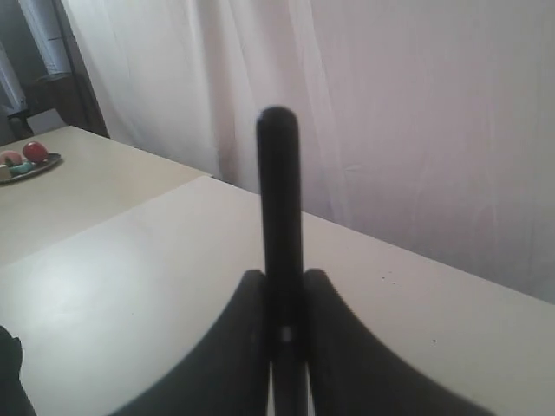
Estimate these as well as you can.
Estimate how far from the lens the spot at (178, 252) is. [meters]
0.812 meters.
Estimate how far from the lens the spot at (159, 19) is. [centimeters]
120.9 centimeters.
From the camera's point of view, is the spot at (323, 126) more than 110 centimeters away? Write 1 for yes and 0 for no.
0
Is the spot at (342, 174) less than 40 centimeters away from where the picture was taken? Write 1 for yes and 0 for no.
0
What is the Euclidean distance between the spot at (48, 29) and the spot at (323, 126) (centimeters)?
234.5 centimeters.
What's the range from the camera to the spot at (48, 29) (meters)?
2.518 meters.
